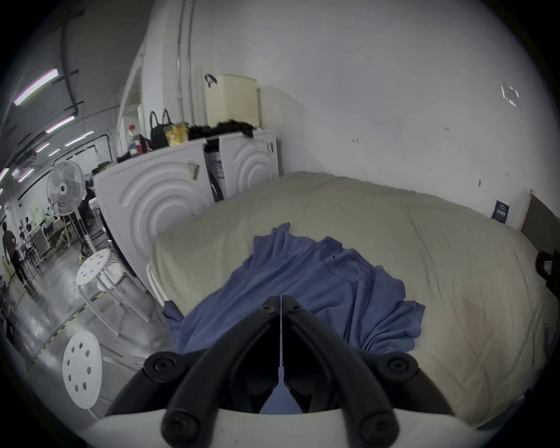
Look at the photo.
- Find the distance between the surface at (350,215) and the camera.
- 60.1 cm.
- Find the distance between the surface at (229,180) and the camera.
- 93.3 cm.
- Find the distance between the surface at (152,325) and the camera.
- 66.2 cm.
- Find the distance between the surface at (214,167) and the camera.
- 89.1 cm.
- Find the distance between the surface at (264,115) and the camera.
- 129.5 cm.
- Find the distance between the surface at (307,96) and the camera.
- 101.5 cm.
